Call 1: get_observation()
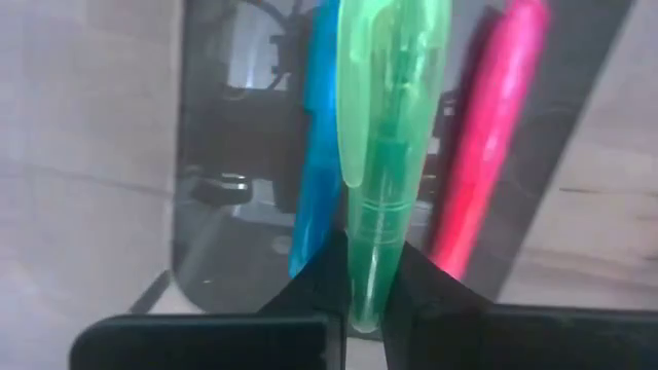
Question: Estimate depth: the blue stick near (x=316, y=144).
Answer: approx. 9.3cm

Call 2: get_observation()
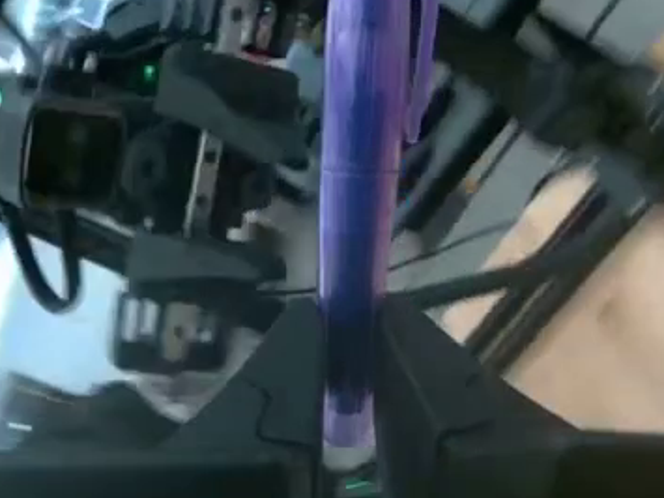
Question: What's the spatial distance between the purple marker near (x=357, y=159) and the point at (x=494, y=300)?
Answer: approx. 73.6cm

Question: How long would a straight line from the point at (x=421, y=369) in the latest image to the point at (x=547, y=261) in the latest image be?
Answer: approx. 64.7cm

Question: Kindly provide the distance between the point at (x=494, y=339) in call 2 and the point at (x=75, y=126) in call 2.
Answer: approx. 62.0cm

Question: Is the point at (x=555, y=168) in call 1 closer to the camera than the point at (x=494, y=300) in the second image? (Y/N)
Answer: Y

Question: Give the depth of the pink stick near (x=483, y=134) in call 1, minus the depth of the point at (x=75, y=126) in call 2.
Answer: -15.0cm

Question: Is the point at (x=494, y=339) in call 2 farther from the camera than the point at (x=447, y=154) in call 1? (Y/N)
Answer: Y

